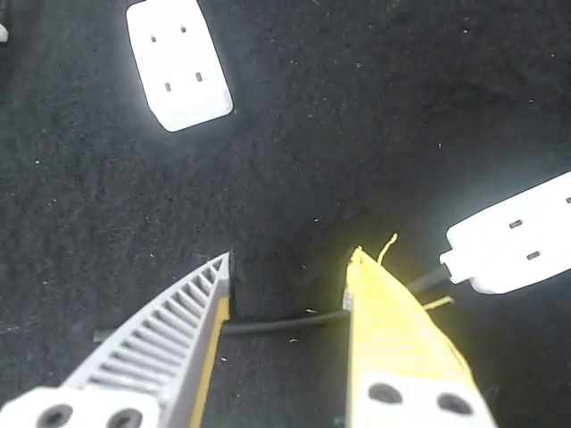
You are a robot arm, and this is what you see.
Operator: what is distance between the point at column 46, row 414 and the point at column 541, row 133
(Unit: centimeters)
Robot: 19.3
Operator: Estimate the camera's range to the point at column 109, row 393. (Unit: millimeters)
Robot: 77
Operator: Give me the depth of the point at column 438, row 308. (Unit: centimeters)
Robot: 15.4
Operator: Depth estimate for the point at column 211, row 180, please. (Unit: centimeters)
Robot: 16.3
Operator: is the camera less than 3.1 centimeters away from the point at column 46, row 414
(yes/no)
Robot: no
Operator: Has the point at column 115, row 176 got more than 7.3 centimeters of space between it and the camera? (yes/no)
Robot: yes
